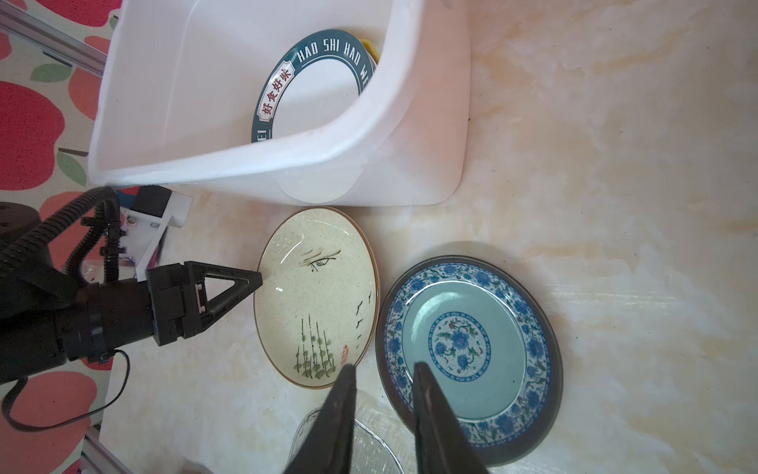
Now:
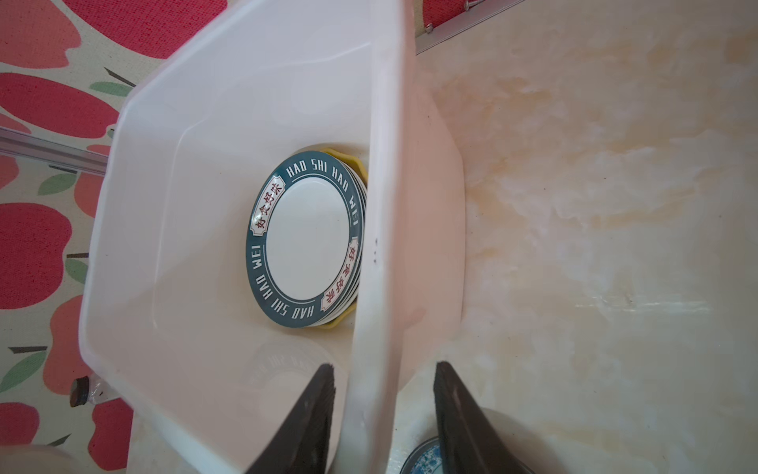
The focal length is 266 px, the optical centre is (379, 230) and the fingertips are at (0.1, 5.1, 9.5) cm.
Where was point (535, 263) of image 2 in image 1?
[538, 112]
